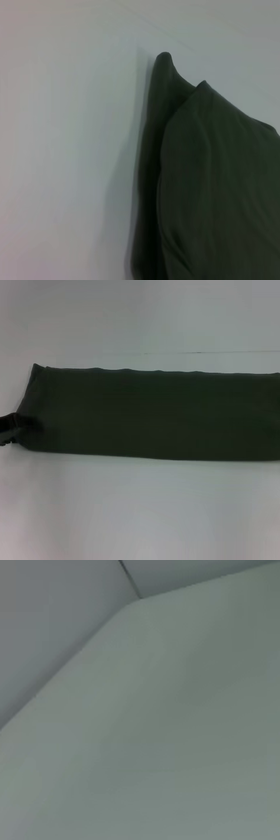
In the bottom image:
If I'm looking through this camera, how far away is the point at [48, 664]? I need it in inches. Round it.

Around 48 in

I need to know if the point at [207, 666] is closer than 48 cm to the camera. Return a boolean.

False

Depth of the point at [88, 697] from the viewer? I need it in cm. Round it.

Around 105 cm

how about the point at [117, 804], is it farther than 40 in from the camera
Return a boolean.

False

